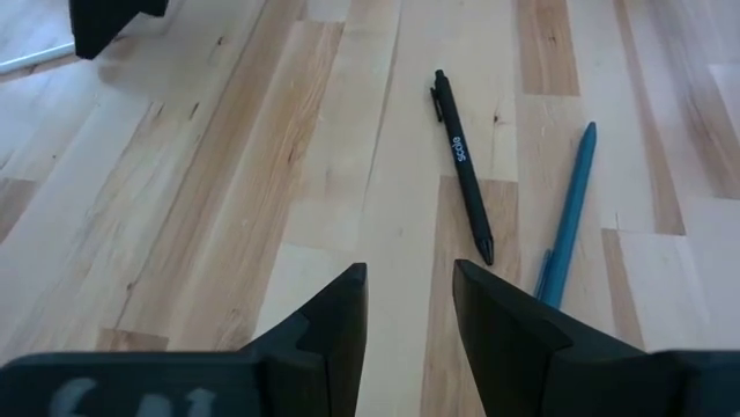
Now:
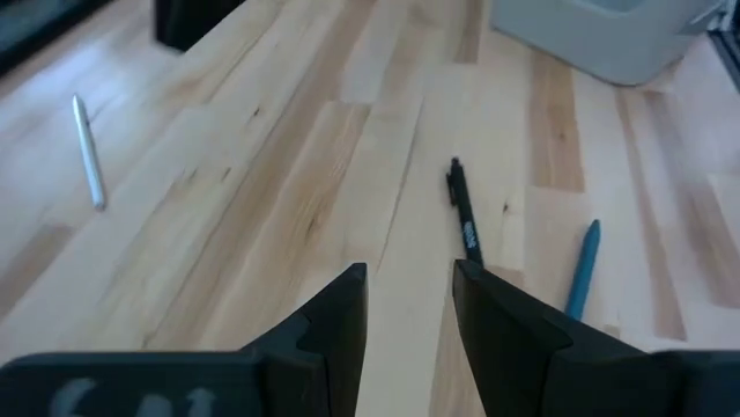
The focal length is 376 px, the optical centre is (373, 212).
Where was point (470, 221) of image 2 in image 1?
[458, 136]
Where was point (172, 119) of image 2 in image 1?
[127, 56]
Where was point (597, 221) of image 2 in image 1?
[593, 124]
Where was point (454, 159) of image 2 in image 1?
[438, 72]
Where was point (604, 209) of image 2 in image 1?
[600, 110]
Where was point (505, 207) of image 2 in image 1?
[496, 118]
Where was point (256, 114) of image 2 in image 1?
[219, 42]
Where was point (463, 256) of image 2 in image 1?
[453, 173]
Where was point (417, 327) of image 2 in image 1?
[411, 246]
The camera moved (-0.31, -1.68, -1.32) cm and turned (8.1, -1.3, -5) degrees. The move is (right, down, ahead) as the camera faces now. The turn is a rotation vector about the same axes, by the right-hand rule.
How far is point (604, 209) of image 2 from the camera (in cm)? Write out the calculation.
In image 1: (600, 110)
Lens distortion: small
Without the rotation = (600, 110) rotated by (-8.1, 1.3, 5) degrees = (612, 184)
Disparity in y = 184 - 209 = -25 px
Pixels from centre = 184 - 212 = -28 px
Depth = (focal length · move down - pixels from centre · move ahead) / disparity = (376 · (-1.68) - (-28) · (-1.32)) / (-25) = (-631.68 - 36.96) / (-25) = -668.64 / (-25) = 26.7 cm
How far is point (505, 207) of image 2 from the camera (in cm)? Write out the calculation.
In image 1: (496, 118)
Lens distortion: small
Without the rotation = (496, 118) rotated by (-8.1, 1.3, 5) degrees = (508, 183)
Disparity in y = 183 - 207 = -24 px
Pixels from centre = 183 - 212 = -29 px
Depth = (focal length · move down - pixels from centre · move ahead) / disparity = (376 · (-1.68) - (-29) · (-1.32)) / (-24) = (-631.68 - 38.28) / (-24) = -669.96 / (-24) = 27.9 cm
